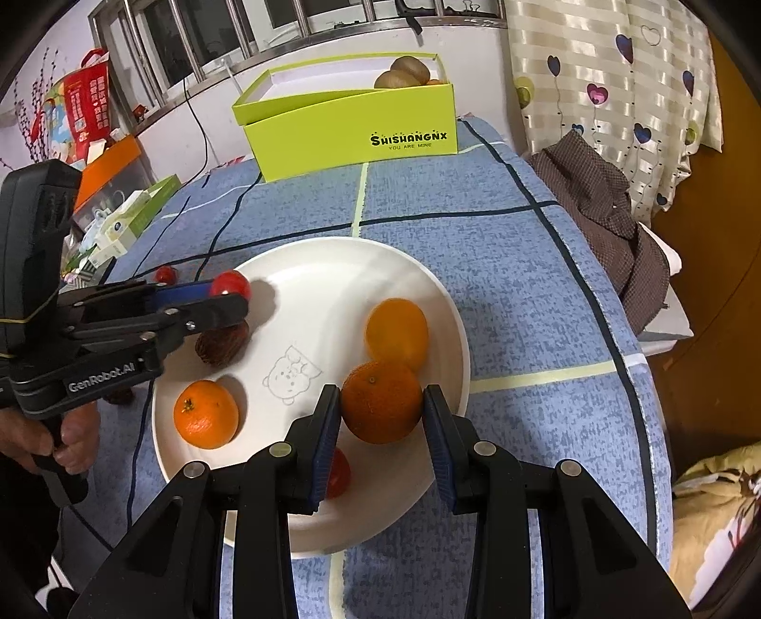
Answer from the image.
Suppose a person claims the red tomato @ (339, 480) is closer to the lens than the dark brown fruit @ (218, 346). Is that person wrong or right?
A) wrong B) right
B)
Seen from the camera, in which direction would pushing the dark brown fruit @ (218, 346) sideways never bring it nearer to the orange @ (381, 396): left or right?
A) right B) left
B)
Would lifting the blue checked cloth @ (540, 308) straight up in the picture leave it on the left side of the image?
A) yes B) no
B)
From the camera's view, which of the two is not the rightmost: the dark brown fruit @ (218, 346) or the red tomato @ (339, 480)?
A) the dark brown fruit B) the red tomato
A)
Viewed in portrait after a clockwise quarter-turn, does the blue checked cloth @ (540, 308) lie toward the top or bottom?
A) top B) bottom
B)
